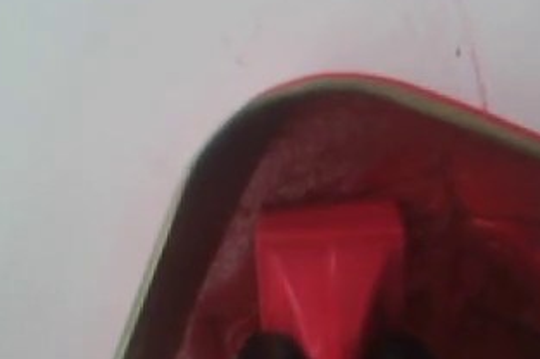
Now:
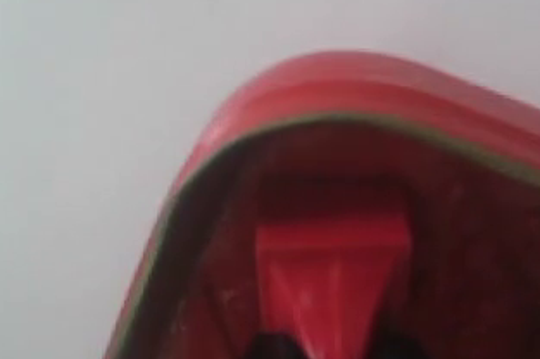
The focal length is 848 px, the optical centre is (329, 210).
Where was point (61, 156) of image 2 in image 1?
out of view
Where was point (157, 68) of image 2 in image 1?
out of view
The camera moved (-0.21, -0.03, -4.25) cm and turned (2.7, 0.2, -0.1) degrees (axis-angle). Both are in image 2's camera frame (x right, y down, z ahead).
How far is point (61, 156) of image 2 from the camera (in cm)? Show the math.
Same point in image 1: out of view, so can't triangulate
Depth by eye: about 18.2 cm
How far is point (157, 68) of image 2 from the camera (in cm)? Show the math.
Same point in image 1: out of view, so can't triangulate
Depth by eye: about 17.9 cm
